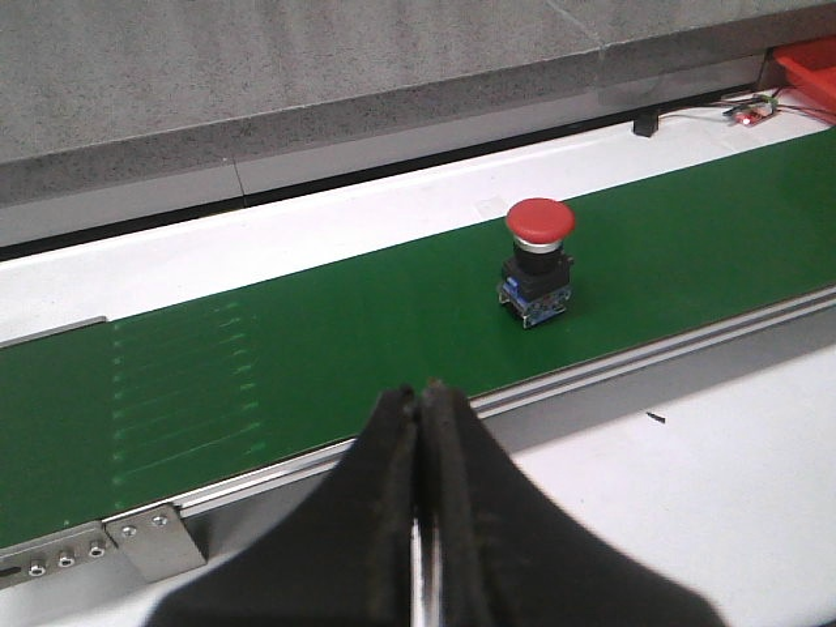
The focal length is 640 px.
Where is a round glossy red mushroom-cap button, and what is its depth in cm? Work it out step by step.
Position in the image: (538, 221)
Edge pixels: (507, 221), (574, 221)
Apparent span = 574 - 507 = 67 px
True span ~ 3.6 cm
Distance = focal length * true span / apparent span = 640 * 3.6 / 67 = 34.4 cm
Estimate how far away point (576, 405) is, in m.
0.436
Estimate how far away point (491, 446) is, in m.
0.094
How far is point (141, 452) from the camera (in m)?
0.353
